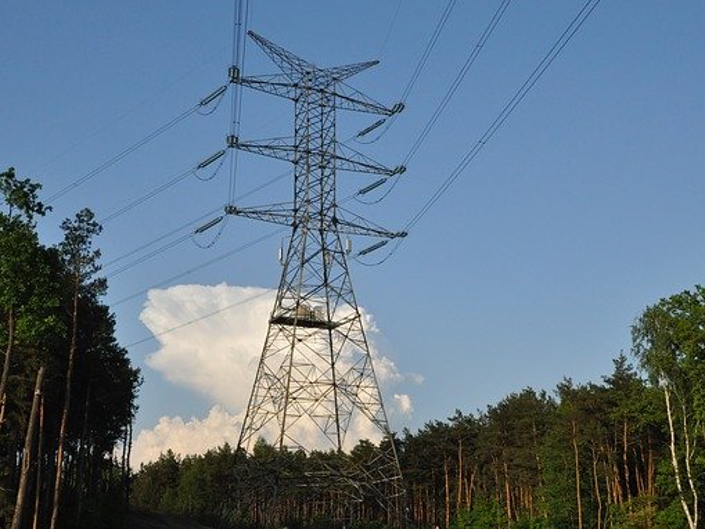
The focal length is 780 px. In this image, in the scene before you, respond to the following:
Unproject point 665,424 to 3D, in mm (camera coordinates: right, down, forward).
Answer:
(18209, 9304, 44659)

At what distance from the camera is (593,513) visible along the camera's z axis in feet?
211

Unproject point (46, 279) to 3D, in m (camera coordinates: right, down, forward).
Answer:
(-10.95, 0.52, 28.21)

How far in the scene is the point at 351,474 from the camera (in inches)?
1773

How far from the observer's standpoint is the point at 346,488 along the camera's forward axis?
49316 mm

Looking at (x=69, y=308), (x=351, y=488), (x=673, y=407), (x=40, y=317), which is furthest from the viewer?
(x=351, y=488)

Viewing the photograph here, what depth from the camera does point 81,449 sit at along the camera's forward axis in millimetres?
41963

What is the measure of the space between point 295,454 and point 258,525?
5054 mm

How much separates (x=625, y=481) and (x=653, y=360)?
27.9m

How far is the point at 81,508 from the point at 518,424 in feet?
143

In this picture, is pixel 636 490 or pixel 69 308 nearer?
pixel 69 308

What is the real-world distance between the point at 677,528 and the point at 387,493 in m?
17.3

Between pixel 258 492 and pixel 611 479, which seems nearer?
pixel 258 492

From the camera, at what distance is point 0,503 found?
3436 cm

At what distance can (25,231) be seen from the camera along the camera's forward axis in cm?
2791

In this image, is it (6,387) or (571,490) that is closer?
(6,387)

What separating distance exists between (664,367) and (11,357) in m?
30.3

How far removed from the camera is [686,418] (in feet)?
133

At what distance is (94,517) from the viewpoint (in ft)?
137

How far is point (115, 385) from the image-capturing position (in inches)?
1703

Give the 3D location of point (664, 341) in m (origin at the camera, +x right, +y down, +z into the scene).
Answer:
(15.96, 3.94, 39.34)

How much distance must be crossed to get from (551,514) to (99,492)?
35457mm

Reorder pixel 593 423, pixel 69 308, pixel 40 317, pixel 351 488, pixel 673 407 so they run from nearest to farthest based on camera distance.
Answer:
pixel 40 317 → pixel 69 308 → pixel 673 407 → pixel 351 488 → pixel 593 423
